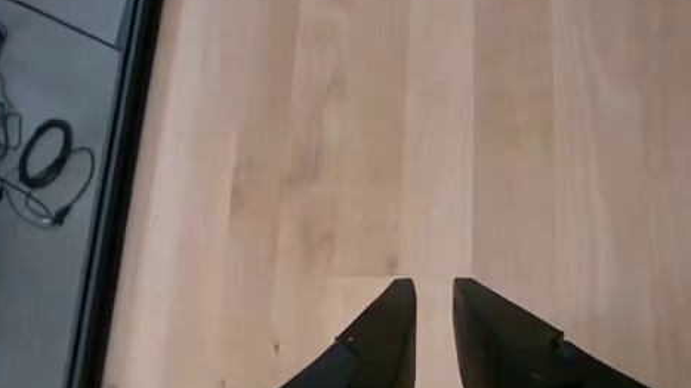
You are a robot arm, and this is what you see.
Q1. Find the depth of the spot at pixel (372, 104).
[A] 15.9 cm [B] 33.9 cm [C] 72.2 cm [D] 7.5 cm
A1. [B] 33.9 cm

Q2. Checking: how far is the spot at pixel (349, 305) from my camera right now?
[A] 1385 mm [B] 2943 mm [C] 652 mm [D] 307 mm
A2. [D] 307 mm

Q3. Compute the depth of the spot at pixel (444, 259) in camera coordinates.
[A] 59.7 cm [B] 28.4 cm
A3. [B] 28.4 cm

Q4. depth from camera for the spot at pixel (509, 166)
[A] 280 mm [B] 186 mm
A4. [A] 280 mm

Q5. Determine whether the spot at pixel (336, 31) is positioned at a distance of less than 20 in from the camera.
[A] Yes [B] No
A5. [A] Yes

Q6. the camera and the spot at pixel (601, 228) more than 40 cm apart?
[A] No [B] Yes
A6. [A] No

